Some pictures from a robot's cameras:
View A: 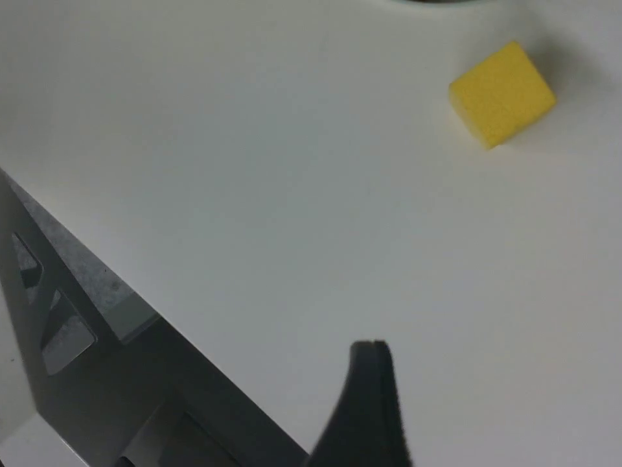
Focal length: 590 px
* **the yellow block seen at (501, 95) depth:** 27 centimeters
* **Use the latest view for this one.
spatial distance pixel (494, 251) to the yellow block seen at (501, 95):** 8 centimeters
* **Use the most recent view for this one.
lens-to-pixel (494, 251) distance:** 31 centimeters
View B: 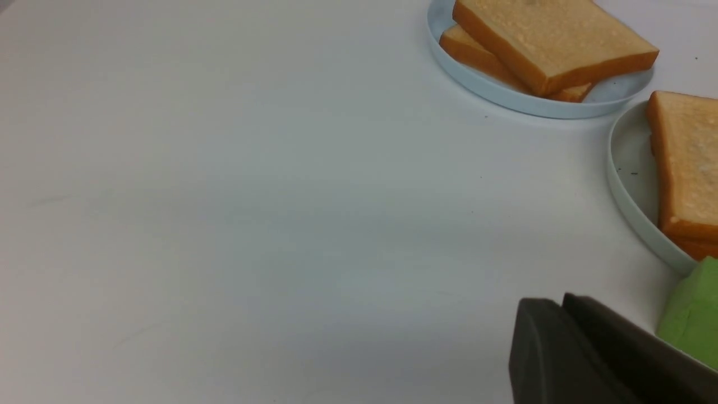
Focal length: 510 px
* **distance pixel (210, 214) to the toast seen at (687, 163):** 27 centimeters
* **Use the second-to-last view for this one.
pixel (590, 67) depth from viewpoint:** 30 centimeters
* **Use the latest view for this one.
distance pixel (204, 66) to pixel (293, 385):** 25 centimeters
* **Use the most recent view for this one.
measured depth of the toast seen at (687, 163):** 29 centimeters
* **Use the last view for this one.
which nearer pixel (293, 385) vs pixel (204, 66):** Pixel (293, 385)
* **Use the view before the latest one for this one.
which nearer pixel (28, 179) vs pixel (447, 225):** Pixel (447, 225)
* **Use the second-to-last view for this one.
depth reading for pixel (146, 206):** 36 centimeters
